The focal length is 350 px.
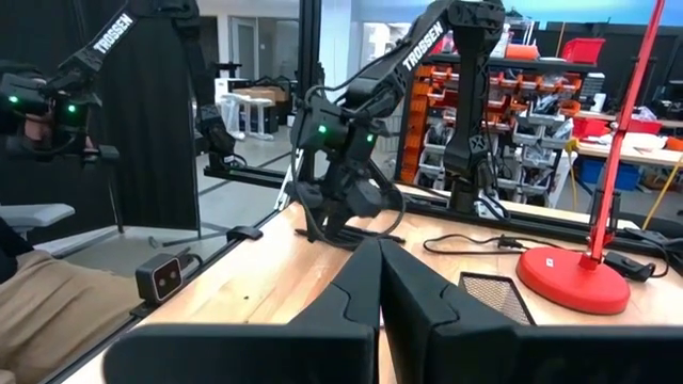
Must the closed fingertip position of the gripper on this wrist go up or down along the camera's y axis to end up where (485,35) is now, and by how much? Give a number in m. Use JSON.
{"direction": "up", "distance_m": 0.279}

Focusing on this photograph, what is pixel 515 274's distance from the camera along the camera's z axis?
1.806 feet

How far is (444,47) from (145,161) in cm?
197.0

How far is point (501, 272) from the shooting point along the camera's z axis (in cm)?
55.5

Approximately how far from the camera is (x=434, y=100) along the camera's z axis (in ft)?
7.52

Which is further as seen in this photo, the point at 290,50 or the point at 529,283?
the point at 290,50

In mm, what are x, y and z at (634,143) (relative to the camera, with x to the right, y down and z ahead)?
(1725, -296, 2013)

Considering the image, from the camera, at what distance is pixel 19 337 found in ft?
1.76

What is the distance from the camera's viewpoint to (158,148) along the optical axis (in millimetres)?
2024

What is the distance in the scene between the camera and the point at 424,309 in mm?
63

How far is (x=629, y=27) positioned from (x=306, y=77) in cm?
410.2

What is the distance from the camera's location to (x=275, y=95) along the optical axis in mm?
4612

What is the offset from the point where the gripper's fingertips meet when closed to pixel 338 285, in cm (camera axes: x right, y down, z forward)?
(-1.1, 0.1, -3.7)

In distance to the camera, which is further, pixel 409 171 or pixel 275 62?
pixel 275 62

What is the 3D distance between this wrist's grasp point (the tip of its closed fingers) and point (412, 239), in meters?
0.55

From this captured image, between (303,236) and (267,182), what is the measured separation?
26.9 centimetres

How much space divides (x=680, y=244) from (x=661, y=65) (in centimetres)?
398.9

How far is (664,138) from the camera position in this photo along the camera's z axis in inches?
79.16

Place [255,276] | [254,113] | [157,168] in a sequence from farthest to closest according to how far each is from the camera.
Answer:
[254,113], [157,168], [255,276]

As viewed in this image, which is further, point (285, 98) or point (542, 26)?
point (285, 98)

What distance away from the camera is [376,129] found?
0.52 meters

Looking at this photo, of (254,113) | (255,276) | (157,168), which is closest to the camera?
(255,276)

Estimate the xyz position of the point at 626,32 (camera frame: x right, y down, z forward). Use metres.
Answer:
(2.773, -1.574, 3.325)

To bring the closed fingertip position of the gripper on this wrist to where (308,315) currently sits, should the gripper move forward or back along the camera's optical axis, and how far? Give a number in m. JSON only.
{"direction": "back", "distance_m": 0.049}

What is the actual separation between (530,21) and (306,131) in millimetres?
3937

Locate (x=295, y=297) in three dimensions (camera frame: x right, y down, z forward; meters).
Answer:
(-0.065, 0.141, 0.466)

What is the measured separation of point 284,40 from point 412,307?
536.9 centimetres
